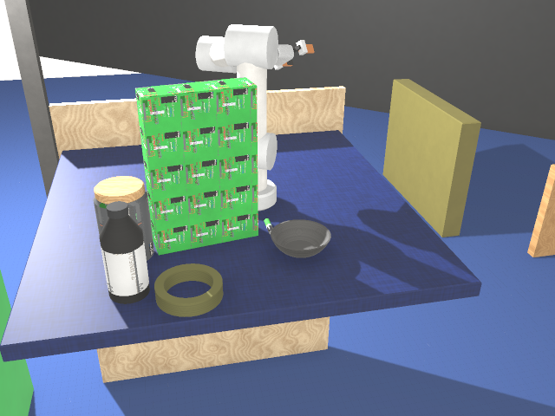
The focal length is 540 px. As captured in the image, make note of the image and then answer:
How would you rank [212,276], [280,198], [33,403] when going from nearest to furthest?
1. [212,276]
2. [280,198]
3. [33,403]

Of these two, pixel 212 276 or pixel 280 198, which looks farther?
pixel 280 198

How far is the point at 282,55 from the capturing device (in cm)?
126.0

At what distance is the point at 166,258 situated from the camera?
931mm

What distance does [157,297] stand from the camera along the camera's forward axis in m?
0.808

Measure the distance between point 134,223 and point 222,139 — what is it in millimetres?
202

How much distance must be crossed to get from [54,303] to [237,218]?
330mm

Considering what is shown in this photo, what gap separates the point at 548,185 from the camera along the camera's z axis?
225.4cm

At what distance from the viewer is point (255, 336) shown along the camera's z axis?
178.0cm

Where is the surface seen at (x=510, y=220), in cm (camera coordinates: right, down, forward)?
(114.0, 6.2, 268.8)

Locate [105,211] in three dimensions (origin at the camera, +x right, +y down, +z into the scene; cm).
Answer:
(-27.0, 0.6, 84.9)

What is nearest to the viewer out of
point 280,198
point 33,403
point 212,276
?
point 212,276

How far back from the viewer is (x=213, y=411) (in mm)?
1637

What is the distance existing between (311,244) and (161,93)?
36.6 cm

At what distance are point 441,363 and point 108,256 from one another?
1.384 m

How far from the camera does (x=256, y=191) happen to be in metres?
0.955

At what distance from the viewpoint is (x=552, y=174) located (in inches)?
87.51

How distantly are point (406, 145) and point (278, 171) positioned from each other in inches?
66.95

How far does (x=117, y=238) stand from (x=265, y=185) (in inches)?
15.43

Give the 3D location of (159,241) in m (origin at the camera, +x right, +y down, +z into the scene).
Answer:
(-0.201, 0.057, 0.927)

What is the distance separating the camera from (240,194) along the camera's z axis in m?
0.946

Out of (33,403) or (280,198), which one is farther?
(33,403)
